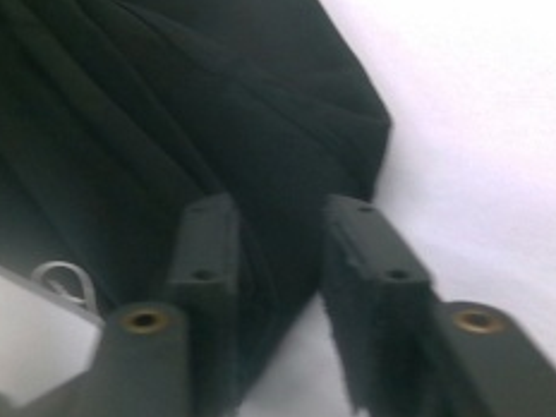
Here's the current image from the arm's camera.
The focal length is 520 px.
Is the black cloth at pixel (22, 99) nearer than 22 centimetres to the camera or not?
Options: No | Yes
Yes
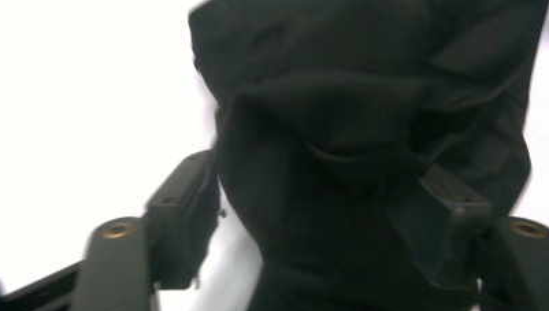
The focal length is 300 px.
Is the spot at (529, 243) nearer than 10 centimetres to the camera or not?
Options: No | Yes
Yes
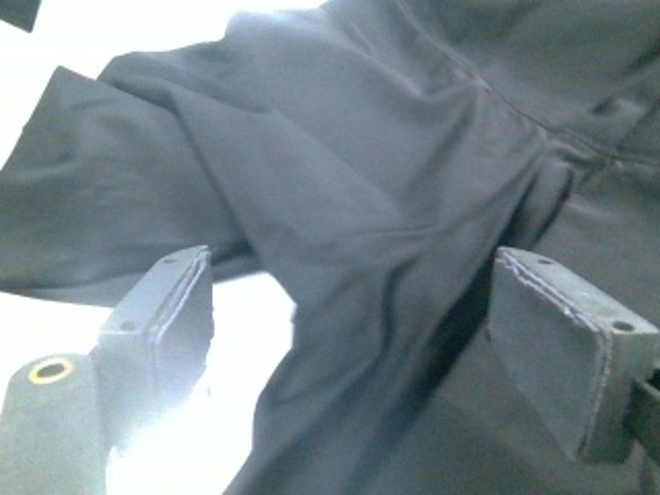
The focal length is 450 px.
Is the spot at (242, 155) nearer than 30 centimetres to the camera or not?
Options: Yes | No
Yes
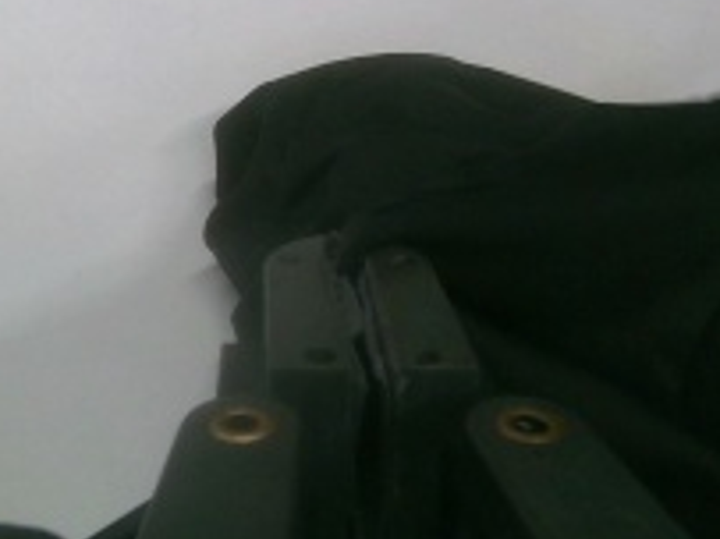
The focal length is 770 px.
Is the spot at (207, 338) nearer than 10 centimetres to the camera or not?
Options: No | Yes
No
